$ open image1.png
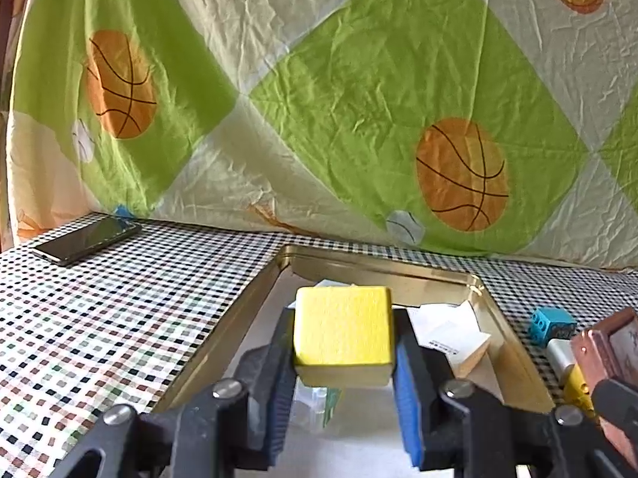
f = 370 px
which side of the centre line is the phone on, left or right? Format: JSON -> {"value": "left"}
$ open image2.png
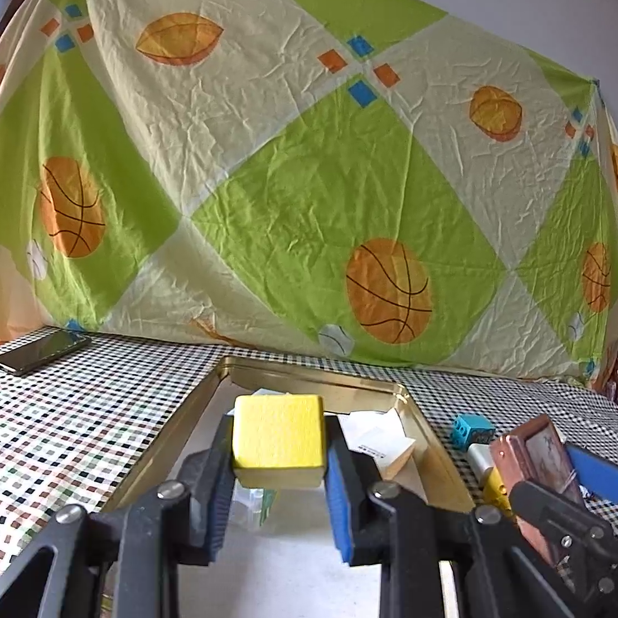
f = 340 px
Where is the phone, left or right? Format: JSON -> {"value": "left"}
